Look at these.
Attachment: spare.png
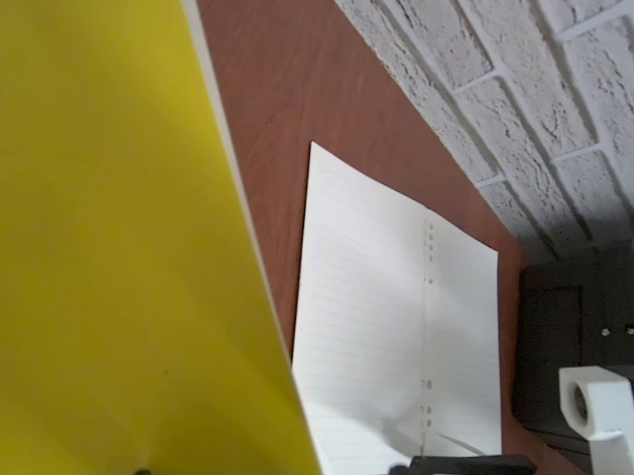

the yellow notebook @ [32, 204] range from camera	8.7 cm
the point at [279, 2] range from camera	29.2 cm
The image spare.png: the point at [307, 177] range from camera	28.6 cm
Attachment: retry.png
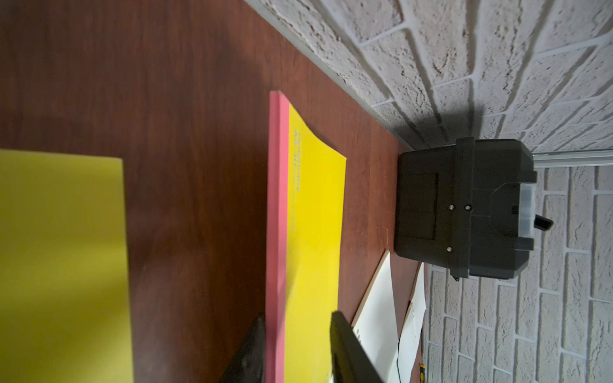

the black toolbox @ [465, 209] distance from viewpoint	33.0 cm
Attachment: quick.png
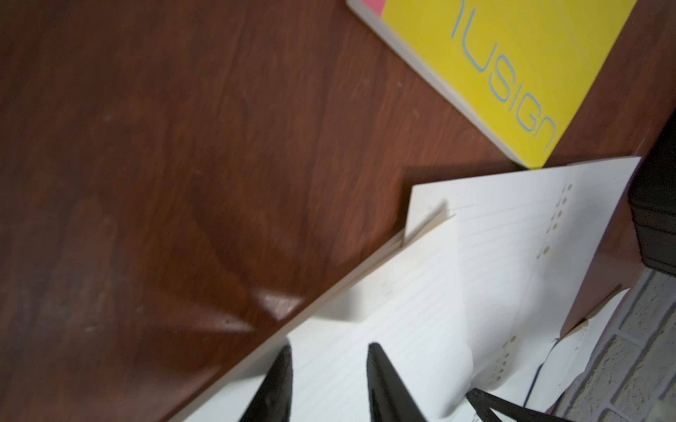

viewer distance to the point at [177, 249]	6.8 cm
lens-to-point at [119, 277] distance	6.3 cm
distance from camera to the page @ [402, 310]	12.3 cm
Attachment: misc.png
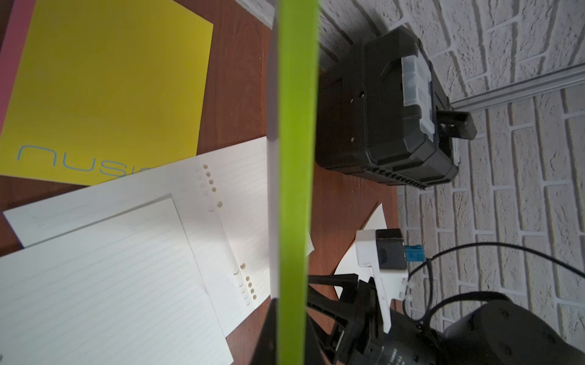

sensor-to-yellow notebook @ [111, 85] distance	20.0 cm
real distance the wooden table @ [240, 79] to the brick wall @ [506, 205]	73.9 cm
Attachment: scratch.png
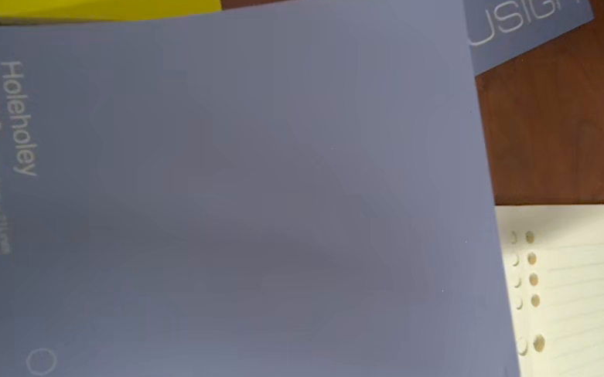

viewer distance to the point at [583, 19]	27.3 cm
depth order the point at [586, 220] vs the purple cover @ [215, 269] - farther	the point at [586, 220]
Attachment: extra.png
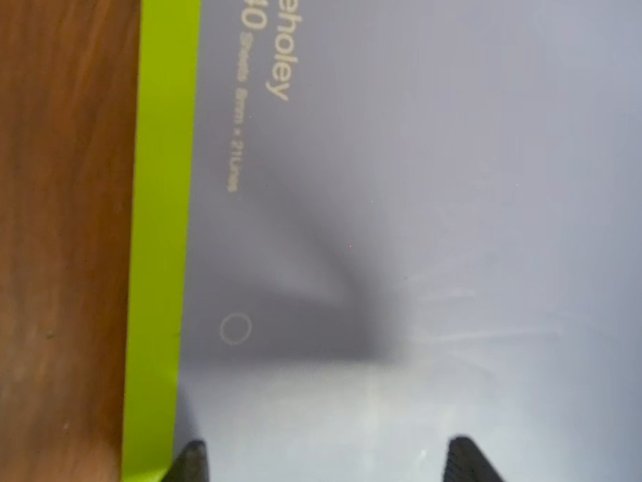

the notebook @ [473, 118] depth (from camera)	10.6 cm
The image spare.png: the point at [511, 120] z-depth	44.1 cm
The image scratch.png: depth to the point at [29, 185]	16.5 cm
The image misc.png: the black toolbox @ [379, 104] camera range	31.6 cm
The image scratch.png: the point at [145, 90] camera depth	17.9 cm
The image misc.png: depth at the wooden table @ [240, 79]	30.2 cm
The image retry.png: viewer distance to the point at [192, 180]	11.0 cm
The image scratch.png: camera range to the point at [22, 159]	16.5 cm
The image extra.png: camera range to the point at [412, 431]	12.6 cm
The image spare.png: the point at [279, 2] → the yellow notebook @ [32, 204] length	25.6 cm
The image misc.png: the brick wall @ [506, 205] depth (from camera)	55.7 cm
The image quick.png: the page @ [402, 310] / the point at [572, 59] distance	14.6 cm
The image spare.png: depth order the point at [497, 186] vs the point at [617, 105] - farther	the point at [497, 186]
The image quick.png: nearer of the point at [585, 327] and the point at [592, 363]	the point at [585, 327]
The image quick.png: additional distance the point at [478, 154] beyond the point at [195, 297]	4.2 cm
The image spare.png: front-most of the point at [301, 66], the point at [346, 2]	the point at [301, 66]
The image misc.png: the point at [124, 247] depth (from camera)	19.9 cm
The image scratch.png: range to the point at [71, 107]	17.1 cm
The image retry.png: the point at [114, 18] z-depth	8.5 cm
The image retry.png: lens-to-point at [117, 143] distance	8.7 cm
